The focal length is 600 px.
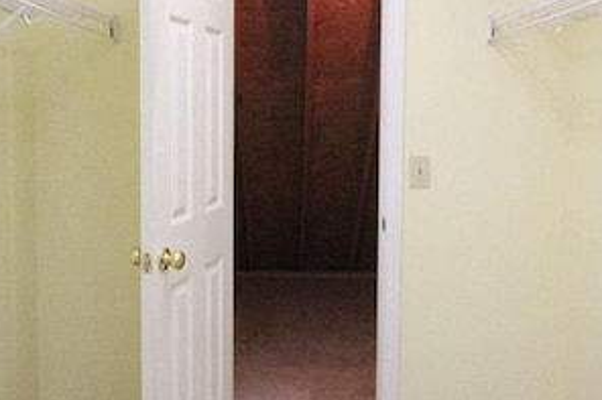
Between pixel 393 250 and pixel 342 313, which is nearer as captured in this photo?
pixel 393 250

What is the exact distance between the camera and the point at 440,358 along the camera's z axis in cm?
231

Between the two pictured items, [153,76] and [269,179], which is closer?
[153,76]

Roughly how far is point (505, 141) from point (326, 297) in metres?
2.71

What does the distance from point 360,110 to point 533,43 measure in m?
1.83

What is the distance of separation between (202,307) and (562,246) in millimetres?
1334

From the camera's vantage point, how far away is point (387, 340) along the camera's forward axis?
7.51ft

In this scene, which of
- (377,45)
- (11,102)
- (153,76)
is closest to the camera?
(153,76)

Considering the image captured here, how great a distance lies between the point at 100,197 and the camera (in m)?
2.20

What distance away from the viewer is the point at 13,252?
204 centimetres

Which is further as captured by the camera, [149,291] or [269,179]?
[269,179]

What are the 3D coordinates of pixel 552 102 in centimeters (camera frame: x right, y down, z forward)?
(93, -36, 220)

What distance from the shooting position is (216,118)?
2013 mm

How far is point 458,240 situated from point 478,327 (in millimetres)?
340

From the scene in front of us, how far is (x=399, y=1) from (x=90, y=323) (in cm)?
165

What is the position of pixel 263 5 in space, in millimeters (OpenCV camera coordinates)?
(-223, -1156, 3447)

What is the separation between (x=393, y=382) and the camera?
230 cm

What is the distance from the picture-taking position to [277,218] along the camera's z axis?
4.73m

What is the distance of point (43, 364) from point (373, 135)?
8.23 feet

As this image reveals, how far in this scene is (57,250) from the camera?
2.22m

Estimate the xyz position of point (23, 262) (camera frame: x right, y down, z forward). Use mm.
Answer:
(-978, 217, 2116)

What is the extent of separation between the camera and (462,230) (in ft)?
7.39

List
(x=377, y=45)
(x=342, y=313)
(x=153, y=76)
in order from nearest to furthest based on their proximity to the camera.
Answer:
(x=153, y=76) → (x=377, y=45) → (x=342, y=313)
